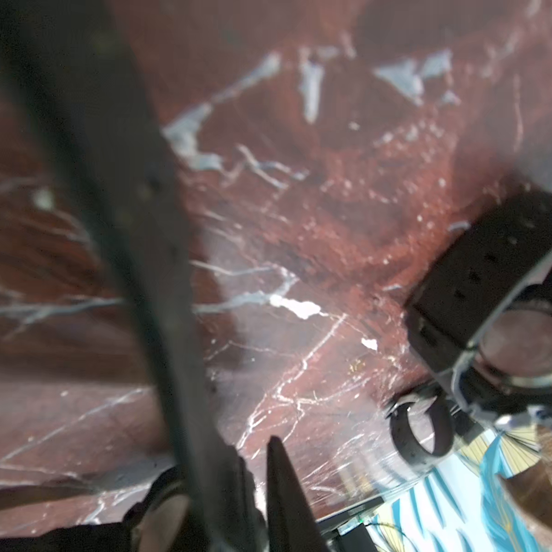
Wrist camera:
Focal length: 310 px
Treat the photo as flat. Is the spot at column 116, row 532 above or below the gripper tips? below
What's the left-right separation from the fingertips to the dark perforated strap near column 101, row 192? 2.3 cm to the left
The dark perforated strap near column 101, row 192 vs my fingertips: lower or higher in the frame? higher
